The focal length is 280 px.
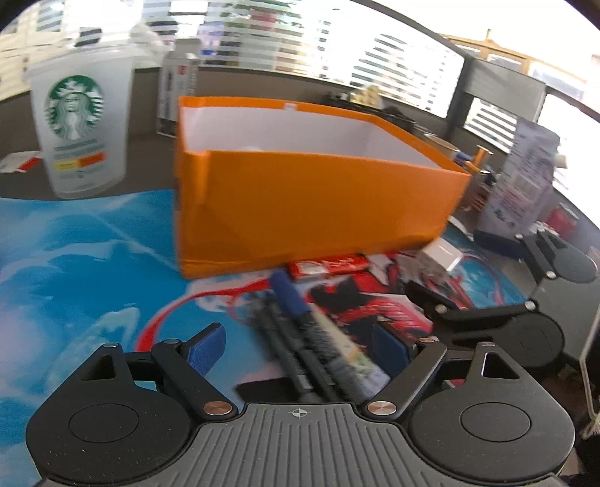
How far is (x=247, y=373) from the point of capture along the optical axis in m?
0.161

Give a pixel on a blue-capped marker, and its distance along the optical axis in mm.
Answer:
(289, 294), 181 mm

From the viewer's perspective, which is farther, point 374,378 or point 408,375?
point 374,378

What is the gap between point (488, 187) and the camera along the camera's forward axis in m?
0.494

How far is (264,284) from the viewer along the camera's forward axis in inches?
8.67

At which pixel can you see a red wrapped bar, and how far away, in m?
[328,266], 0.237 m

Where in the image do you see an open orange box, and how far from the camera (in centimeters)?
(315, 206), 20.1 centimeters

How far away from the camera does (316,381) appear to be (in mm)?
148

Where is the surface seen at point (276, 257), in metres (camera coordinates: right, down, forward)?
(-0.019, -0.001, 0.222)

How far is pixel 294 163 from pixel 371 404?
14.9 cm

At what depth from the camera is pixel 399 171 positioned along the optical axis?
210mm

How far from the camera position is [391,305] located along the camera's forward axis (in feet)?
0.758

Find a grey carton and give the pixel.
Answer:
(176, 93)

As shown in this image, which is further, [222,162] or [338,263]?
[338,263]

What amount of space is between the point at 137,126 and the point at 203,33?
8.43 inches

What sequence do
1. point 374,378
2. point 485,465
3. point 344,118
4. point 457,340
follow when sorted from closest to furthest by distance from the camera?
point 485,465 → point 457,340 → point 374,378 → point 344,118

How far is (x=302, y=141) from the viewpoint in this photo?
36.9 cm

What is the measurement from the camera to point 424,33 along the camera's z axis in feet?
1.491

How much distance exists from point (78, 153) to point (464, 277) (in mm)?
463

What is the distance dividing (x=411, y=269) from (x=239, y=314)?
0.598 feet

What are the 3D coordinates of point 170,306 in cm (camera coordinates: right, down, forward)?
(-9.3, 3.4, 18.4)
